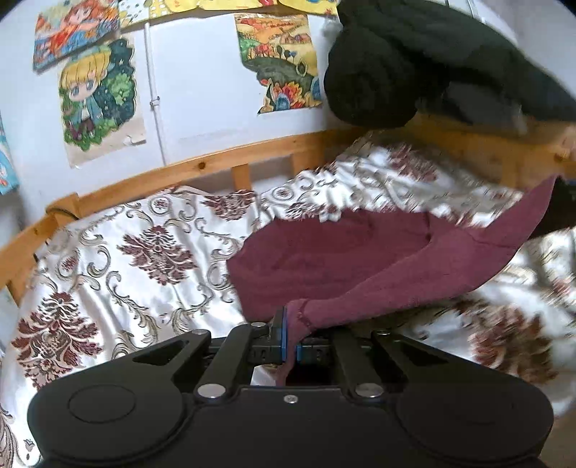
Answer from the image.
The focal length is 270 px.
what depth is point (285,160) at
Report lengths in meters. 0.82 m
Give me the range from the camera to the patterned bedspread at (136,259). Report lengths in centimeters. 45 cm
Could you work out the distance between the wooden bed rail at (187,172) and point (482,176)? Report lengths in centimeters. 84 cm
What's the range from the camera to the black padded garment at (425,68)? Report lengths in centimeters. 49 cm
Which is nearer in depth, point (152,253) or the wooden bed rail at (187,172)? Point (152,253)
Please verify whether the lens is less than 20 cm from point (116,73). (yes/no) No
